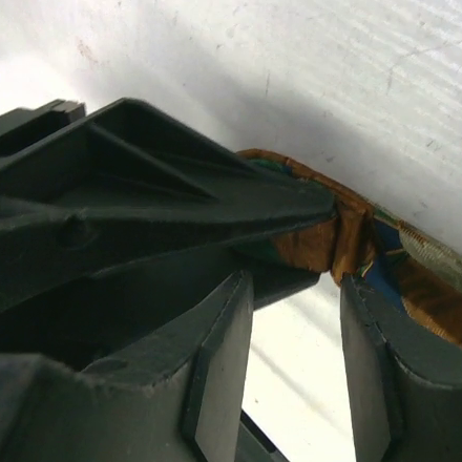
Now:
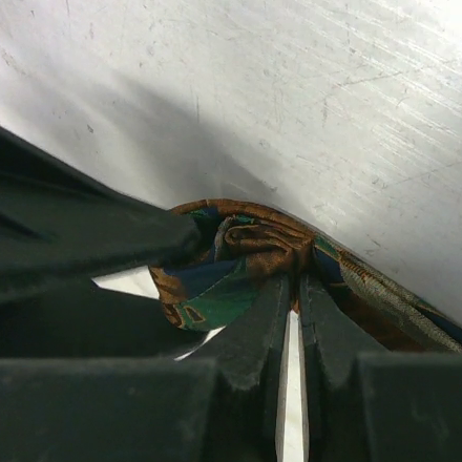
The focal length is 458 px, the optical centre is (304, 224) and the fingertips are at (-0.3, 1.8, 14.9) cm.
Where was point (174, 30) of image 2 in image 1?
[257, 13]
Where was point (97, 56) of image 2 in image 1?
[176, 41]
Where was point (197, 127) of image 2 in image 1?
[264, 102]
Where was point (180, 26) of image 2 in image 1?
[263, 9]
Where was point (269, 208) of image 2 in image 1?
[323, 176]
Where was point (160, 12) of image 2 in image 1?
out of view
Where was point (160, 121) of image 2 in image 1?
[228, 97]
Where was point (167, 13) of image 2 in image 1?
out of view
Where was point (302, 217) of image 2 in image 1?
[355, 184]
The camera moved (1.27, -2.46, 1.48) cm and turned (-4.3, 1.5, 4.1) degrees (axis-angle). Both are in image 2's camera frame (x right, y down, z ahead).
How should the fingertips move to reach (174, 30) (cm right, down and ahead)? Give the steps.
Match in image 1: (257, 13)
Lens distortion: small
Corrected for the turn = (257, 13) rotated by (4.3, -1.5, -4.1) degrees = (226, -26)
Disparity in y = -26 - 30 = -56 px
Pixels from centre = -26 - 224 = -250 px
Depth = (focal length × move down - pixels from centre × move ahead) / disparity = (458 × (-2.46) - (-250) × 1.48) / (-56) = (-1126.68 - (-370)) / (-56) = -756.68 / (-56) = 13.5 cm
Right of the camera = (x - centre x) × depth / focal length = (174 - 304) × 13.5 / 458 = -3.8 cm
Down from the camera = (y - centre y) × depth / focal length = (30 - 224) × 13.5 / 458 = -5.7 cm
Offset = (right, down, depth) - fingertips = (-3.8, -5.7, 13.5) - (-0.3, 1.8, 14.9) = (-3.5, -7.5, -1.4) cm
Between the fingers? no
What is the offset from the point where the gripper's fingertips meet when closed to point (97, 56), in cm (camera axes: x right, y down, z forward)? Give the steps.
Match in image 1: (176, 41)
Lens distortion: small
Corrected for the turn = (176, 41) rotated by (4.3, -1.5, -4.1) degrees = (144, 9)
Disparity in x = 144 - 97 = 47 px
Pixels from centre = 144 - 304 = -160 px
Depth = (focal length × move right - pixels from centre × move ahead) / disparity = (458 × 1.27 - (-160) × 1.48) / 47 = (581.66 - (-236.8)) / 47 = 818.46 / 47 = 17.4 cm
Right of the camera ≈ -8.0 cm
Down from the camera ≈ -6.5 cm
Offset = (right, down, depth) - fingertips = (-8.0, -6.5, 17.4) - (-0.3, 1.8, 14.9) = (-7.7, -8.3, 2.5) cm
Between the fingers? no
